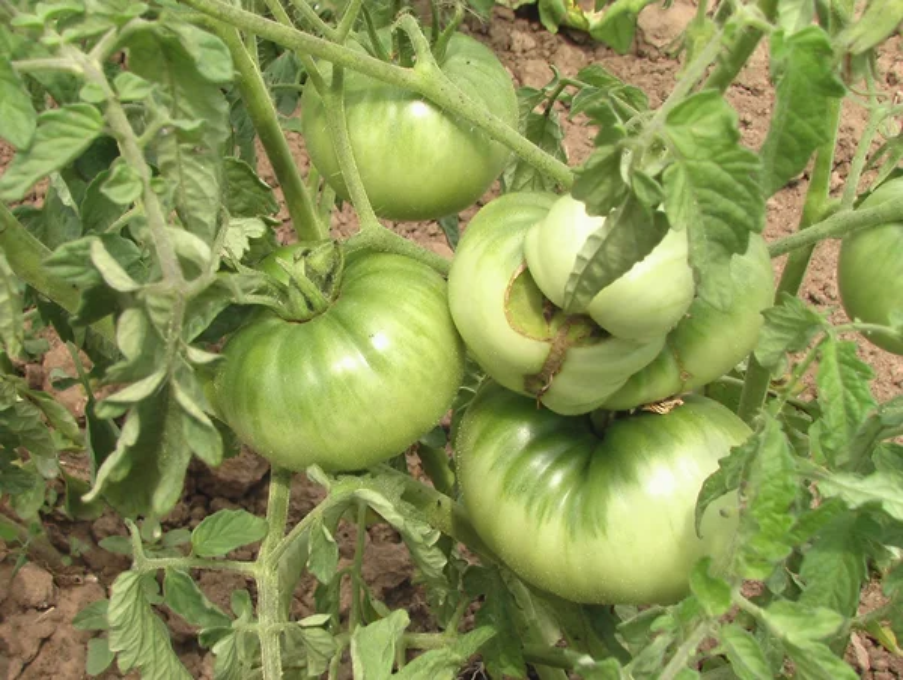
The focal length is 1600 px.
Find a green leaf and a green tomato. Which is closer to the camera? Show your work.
Green leaf: at (712, 190), depth ≈ 44.6 cm
Green tomato: at (596, 495), depth ≈ 58.0 cm
Compare the depths: 44.6 < 58.0
Closer to the camera: green leaf
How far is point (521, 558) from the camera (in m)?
0.597
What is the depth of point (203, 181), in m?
0.507
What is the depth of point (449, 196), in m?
0.653
